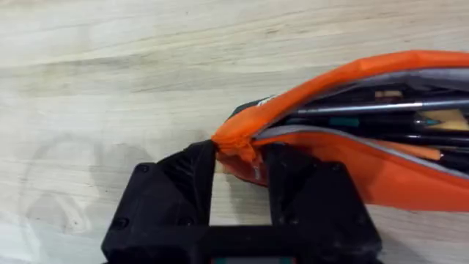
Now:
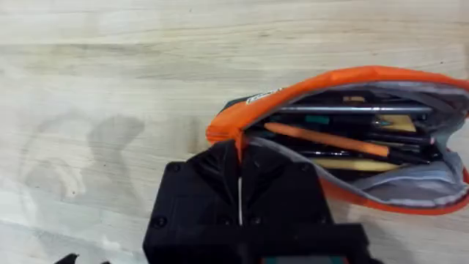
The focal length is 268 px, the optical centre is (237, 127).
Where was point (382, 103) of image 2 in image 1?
[424, 96]
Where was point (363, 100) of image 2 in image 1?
[399, 94]
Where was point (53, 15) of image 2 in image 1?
[44, 32]
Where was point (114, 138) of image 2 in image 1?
[115, 160]
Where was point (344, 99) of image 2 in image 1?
[377, 95]
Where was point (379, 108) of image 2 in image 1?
[421, 104]
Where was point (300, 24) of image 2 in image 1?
[313, 15]
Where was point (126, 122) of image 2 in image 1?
[126, 142]
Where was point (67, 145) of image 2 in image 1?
[66, 171]
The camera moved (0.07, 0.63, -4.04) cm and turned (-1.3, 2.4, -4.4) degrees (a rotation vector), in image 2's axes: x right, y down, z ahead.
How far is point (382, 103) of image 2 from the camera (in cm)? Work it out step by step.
Same point in image 1: (424, 96)
Lens distortion: small
With the camera's turn undone = (424, 96) rotated by (1.3, -2.4, 4.4) degrees = (410, 104)
Disparity in x = 410 - 382 = 28 px
Pixels from centre = 410 - 237 = 173 px
Depth = (focal length · move right - pixels from centre · move ahead) / disparity = (268 · 0.07 - 173 · (-4.04)) / 28 = (18.76 - (-698.92)) / 28 = 717.68 / 28 = 25.6 cm
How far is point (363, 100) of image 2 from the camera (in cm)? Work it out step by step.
Same point in image 1: (399, 94)
Lens distortion: small
With the camera's turn undone = (399, 94) rotated by (1.3, -2.4, 4.4) degrees = (387, 101)
Disparity in x = 387 - 363 = 24 px
Pixels from centre = 387 - 237 = 150 px
Depth = (focal length · move right - pixels from centre · move ahead) / disparity = (268 · 0.07 - 150 · (-4.04)) / 24 = (18.76 - (-606)) / 24 = 624.76 / 24 = 26.0 cm
